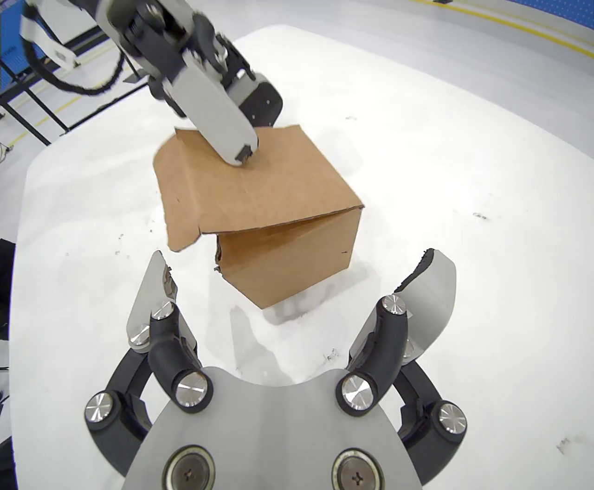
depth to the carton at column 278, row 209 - 10.6 cm.
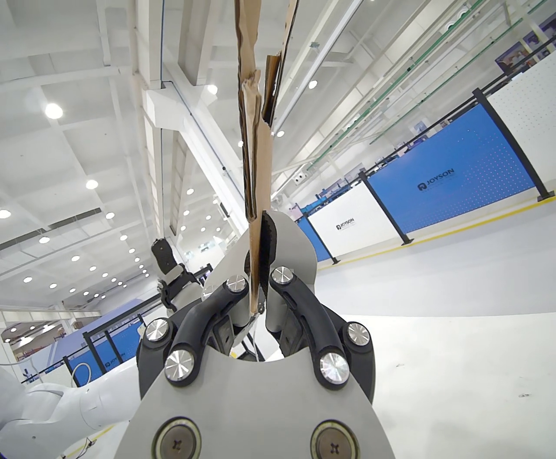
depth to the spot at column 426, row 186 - 250.9 cm.
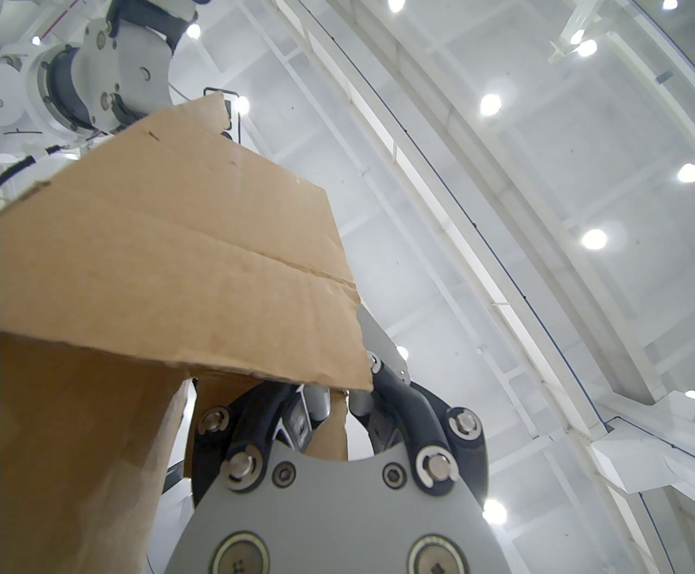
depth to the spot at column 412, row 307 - 545.0 cm.
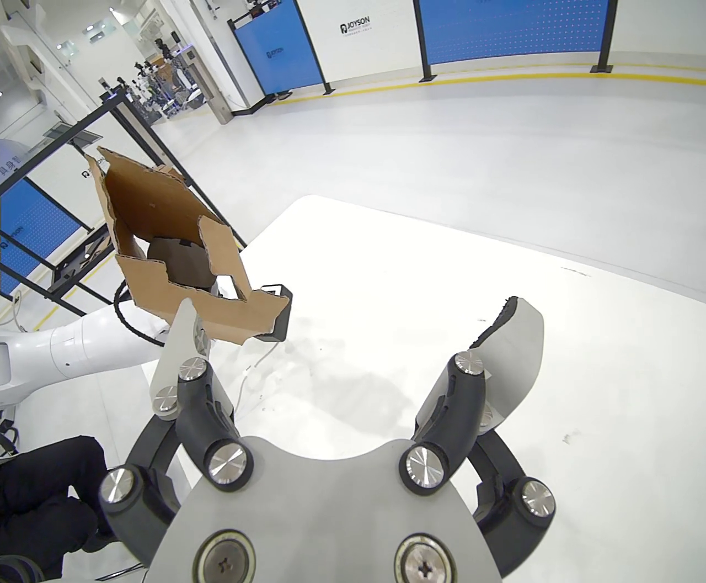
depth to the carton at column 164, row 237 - 21.1 cm.
